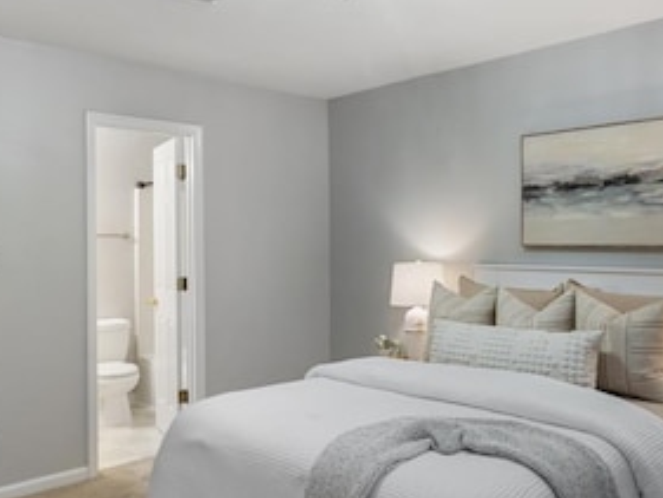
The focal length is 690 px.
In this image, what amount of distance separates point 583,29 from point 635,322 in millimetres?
1554

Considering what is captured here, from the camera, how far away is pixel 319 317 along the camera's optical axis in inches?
192

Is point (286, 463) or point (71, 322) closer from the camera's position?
point (286, 463)

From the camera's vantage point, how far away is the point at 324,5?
3.10 metres

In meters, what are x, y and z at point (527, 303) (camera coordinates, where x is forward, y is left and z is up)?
(3.10, -0.91, -0.25)

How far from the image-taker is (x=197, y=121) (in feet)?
14.0

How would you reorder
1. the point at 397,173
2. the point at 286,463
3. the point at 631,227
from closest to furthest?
1. the point at 286,463
2. the point at 631,227
3. the point at 397,173

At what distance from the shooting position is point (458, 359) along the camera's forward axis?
287cm

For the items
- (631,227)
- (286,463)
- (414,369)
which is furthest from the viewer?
(631,227)

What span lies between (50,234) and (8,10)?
1125mm

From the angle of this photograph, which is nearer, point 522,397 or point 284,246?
point 522,397

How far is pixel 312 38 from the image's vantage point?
11.7ft

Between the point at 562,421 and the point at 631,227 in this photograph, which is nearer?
the point at 562,421

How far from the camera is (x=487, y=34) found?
3.42m

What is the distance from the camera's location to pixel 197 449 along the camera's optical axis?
2269 millimetres

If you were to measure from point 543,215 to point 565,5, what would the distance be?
1085 millimetres

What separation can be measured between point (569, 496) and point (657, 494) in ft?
1.35

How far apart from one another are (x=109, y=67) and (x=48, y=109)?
432mm

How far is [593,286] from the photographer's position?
129 inches

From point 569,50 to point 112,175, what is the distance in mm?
3828

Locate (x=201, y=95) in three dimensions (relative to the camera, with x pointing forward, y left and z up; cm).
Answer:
(430, 78, 94)

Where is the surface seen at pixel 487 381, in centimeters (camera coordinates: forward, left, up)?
(247, -58, -48)

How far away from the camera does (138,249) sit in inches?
228
